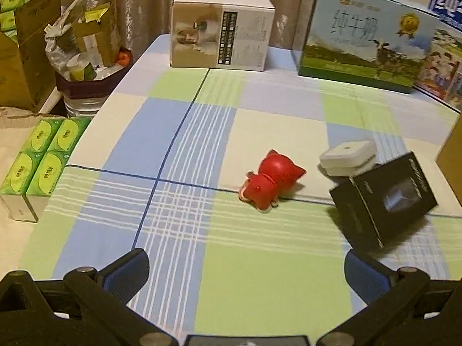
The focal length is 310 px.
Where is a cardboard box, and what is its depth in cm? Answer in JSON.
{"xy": [219, 27], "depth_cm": 50.3}
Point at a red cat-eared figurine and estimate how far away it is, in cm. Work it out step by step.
Position in the image: (277, 176)
Endpoints: (250, 201), (290, 159)
Span in the image = √((290 - 250)² + (201 - 159)²) = 58 px
Actual span ≈ 6.5 cm
Distance from the camera = focal length × actual span / span in the image = 310 × 6.5 / 58 = 34.7 cm
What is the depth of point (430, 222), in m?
0.364
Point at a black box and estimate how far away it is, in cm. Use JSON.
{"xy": [379, 202], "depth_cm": 30.0}
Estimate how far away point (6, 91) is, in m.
0.807
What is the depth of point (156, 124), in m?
0.429
